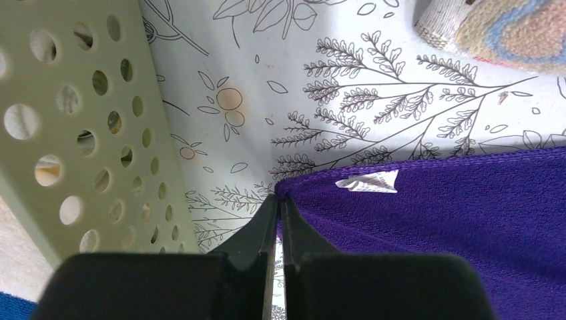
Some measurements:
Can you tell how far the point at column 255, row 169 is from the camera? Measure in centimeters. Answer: 15.6 cm
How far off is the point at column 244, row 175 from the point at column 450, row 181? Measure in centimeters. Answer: 10.6 cm
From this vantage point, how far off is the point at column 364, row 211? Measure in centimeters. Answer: 15.3 cm
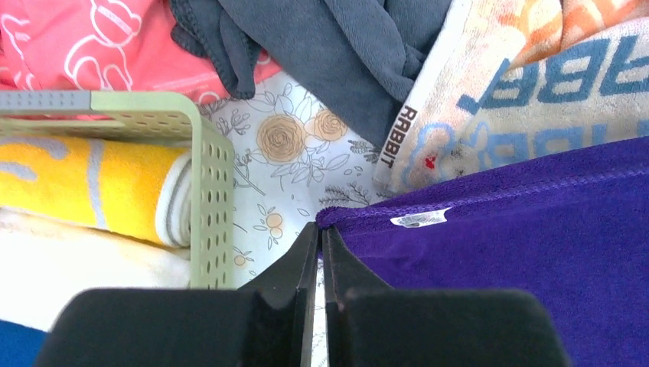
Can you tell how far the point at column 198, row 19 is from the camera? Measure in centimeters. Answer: 22.9 cm
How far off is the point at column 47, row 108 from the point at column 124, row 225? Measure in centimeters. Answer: 7.7 cm
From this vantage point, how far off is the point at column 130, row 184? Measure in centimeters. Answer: 19.7 cm
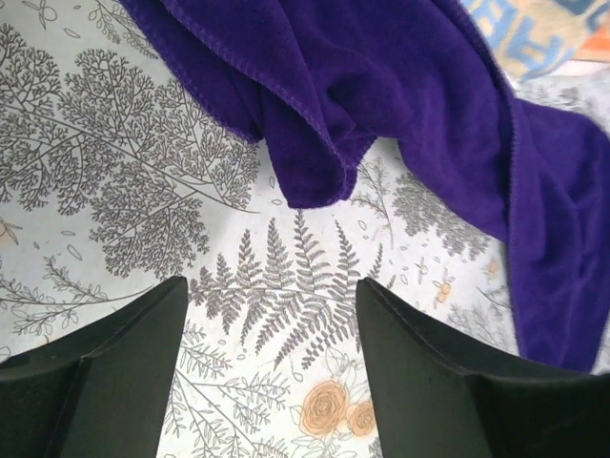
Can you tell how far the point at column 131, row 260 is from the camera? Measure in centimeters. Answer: 20.2 cm
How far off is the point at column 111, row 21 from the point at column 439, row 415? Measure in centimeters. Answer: 20.6 cm
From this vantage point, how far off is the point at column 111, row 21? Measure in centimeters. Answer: 18.5 cm
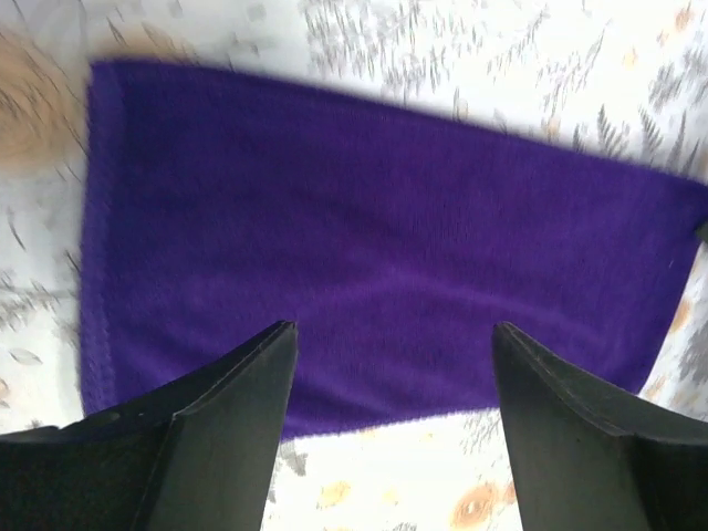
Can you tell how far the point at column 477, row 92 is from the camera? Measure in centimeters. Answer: 20.2 cm
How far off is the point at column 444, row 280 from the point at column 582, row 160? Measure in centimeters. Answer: 9.5 cm
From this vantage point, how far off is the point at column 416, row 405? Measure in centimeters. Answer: 24.7 cm
